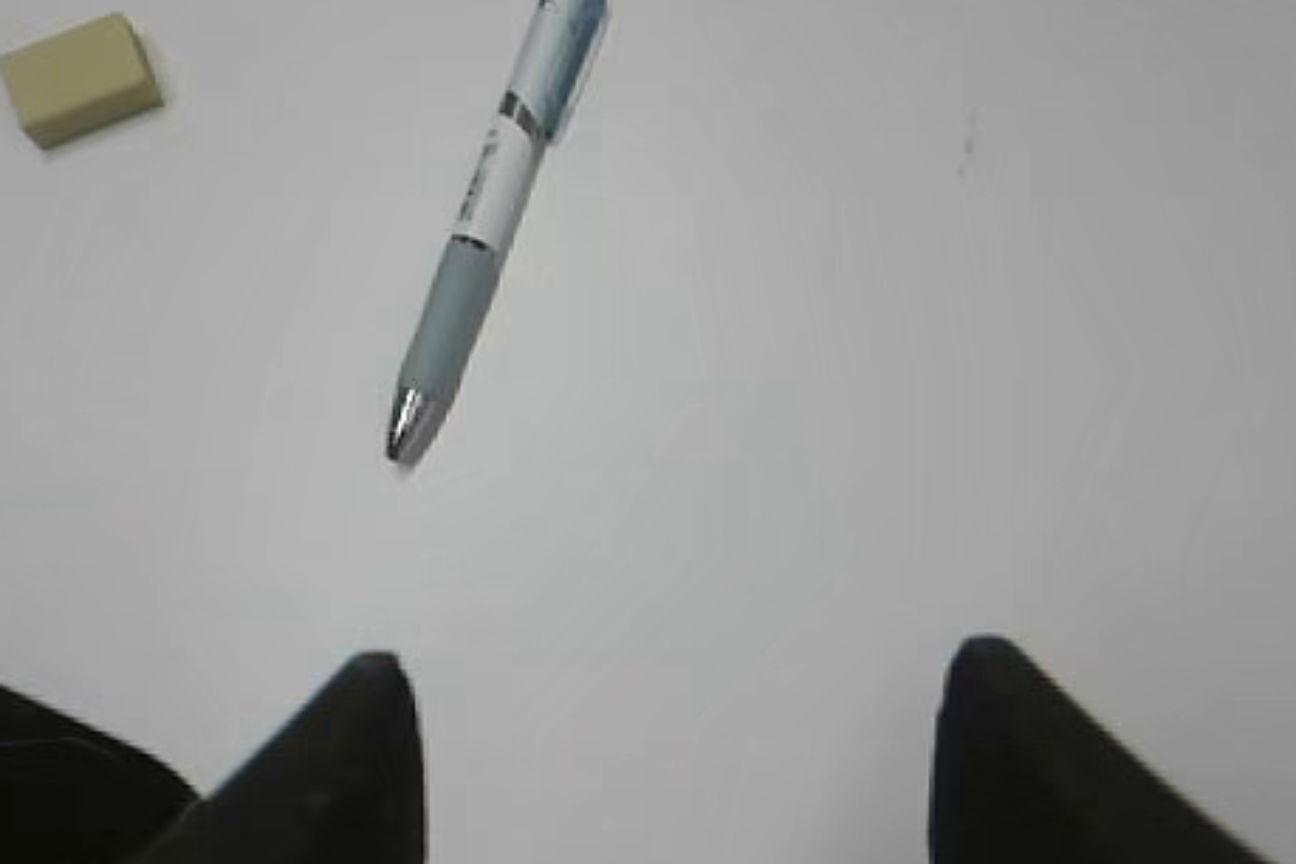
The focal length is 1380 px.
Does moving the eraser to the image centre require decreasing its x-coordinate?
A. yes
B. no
B.
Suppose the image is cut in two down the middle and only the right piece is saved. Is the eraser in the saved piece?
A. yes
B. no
B.
